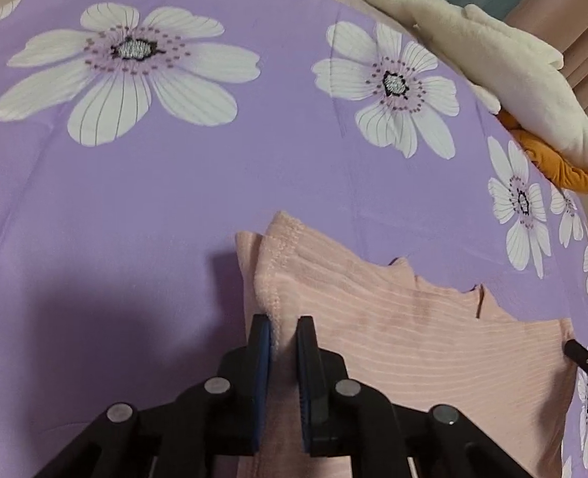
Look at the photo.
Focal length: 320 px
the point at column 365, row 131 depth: 32.7 centimeters
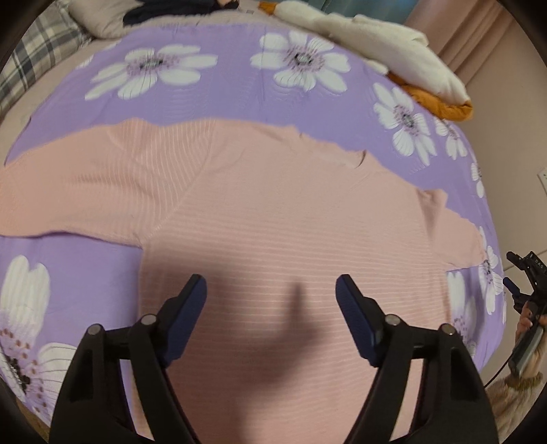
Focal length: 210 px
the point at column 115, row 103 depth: 19.3 centimeters
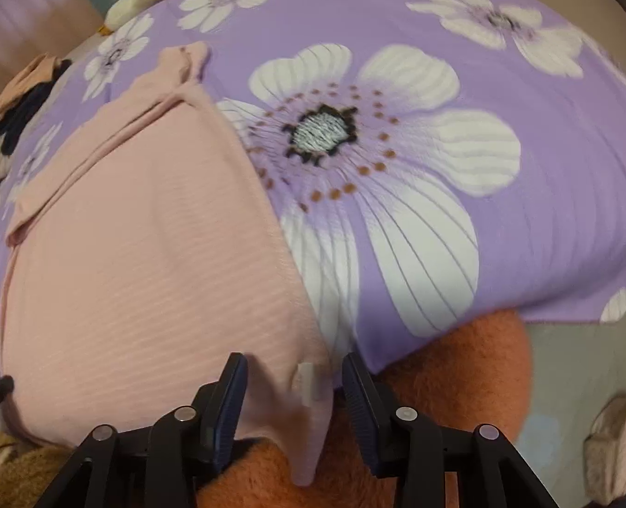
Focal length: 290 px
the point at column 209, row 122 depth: 18.8 centimeters
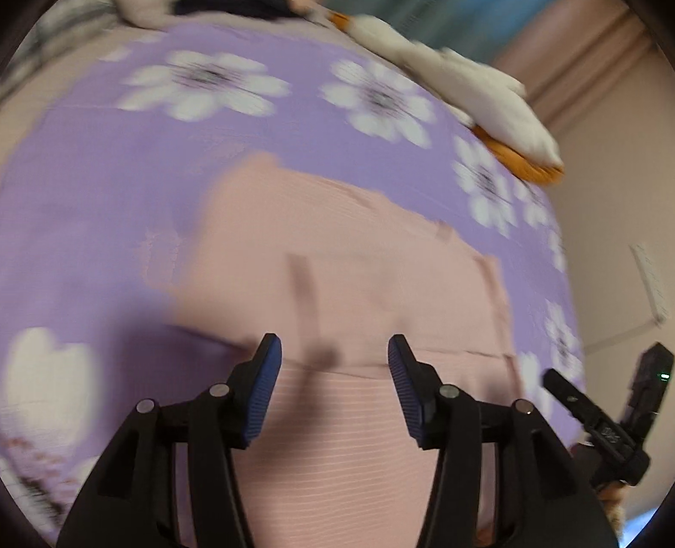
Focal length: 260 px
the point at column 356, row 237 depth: 25.1 centimeters
